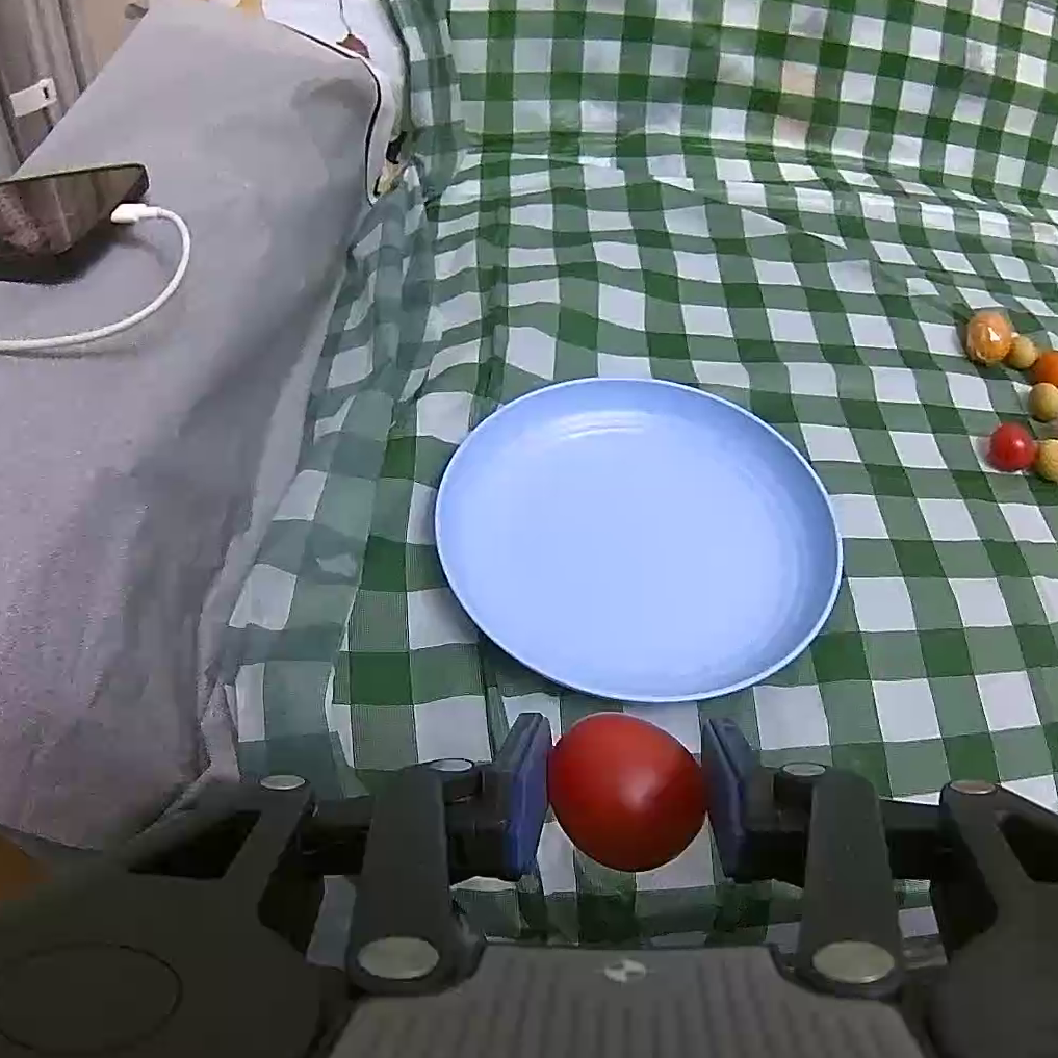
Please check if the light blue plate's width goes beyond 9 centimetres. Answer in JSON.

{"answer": true}

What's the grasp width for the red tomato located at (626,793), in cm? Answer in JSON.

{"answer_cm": 3.0}

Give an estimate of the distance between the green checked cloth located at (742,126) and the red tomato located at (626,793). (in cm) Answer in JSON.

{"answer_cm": 68.8}

